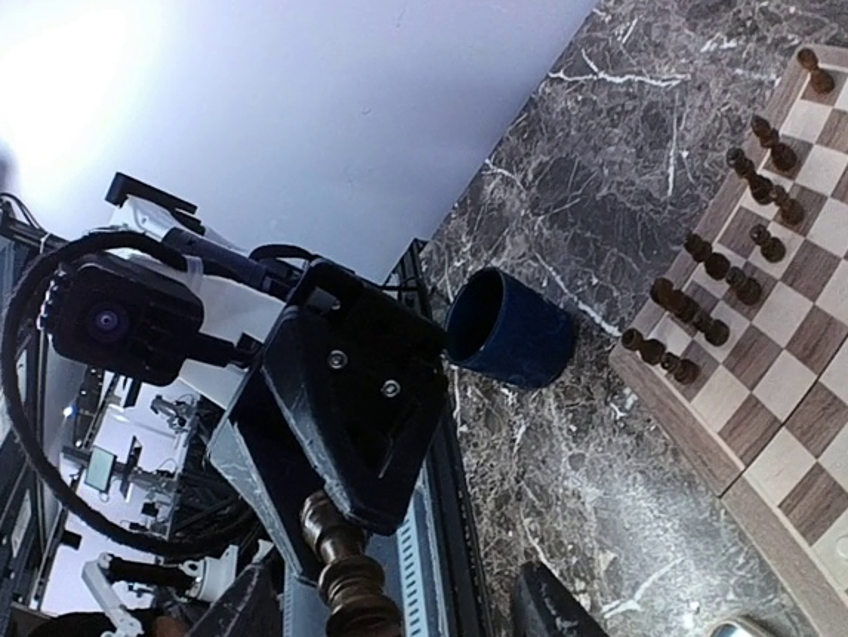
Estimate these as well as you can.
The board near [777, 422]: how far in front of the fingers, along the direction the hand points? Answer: 10.8 centimetres forward.
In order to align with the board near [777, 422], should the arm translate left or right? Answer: The board near [777, 422]? right.
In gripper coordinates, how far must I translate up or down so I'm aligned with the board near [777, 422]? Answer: It's 4.7 centimetres down.
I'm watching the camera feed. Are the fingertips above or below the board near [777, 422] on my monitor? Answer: The fingertips appear below the board near [777, 422] in the photo.
